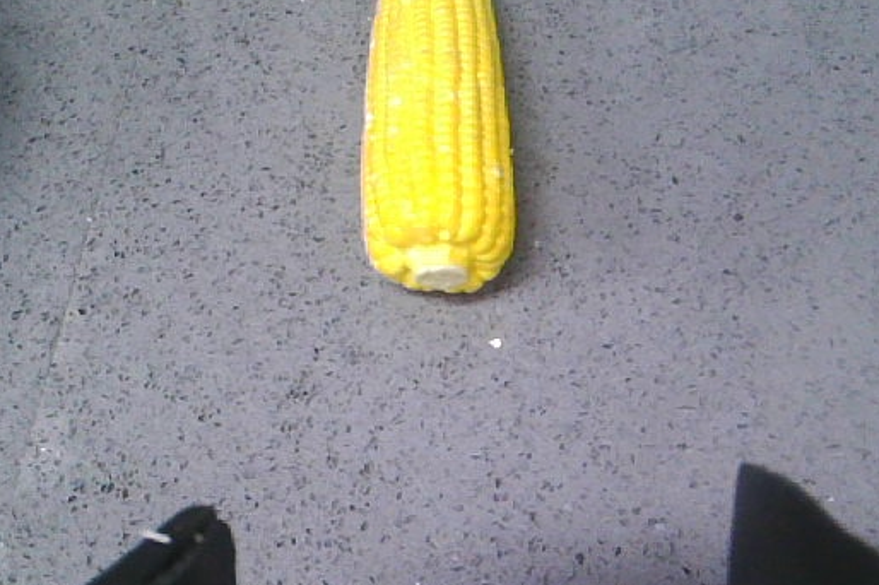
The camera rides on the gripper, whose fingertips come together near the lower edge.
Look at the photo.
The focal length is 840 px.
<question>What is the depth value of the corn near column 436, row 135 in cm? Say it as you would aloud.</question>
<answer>Twenty-seven centimetres.</answer>
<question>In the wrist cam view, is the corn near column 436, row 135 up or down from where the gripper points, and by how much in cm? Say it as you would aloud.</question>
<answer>Three centimetres up.</answer>
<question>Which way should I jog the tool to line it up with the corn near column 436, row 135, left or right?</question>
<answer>Left.</answer>
